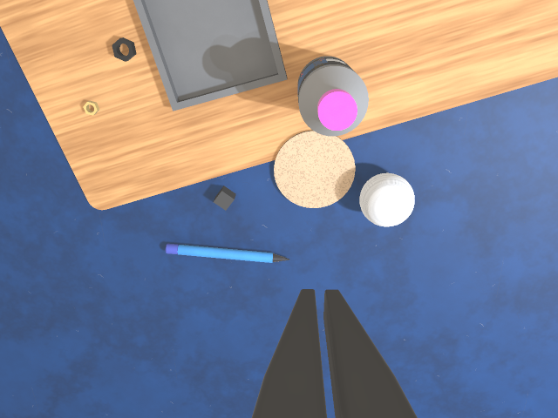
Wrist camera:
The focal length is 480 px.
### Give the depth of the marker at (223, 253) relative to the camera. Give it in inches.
21.7 in.

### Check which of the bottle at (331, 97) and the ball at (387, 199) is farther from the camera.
The ball.

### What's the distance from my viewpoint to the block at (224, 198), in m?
0.518 m.

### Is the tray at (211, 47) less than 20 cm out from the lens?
No.

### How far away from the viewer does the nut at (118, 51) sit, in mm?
468 mm.

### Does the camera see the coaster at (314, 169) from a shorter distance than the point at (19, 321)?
Yes.

